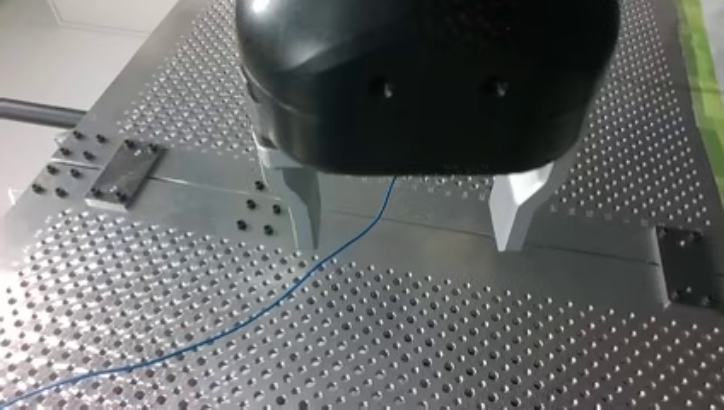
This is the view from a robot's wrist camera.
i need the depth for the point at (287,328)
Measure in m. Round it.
Somewhere near 0.49 m.
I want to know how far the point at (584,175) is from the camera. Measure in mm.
Its depth is about 629 mm.
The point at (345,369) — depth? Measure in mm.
Depth: 468 mm.
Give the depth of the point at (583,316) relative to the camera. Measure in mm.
It's about 509 mm away.
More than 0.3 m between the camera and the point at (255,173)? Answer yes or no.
Yes.
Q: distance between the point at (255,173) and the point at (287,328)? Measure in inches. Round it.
It's about 8 in.
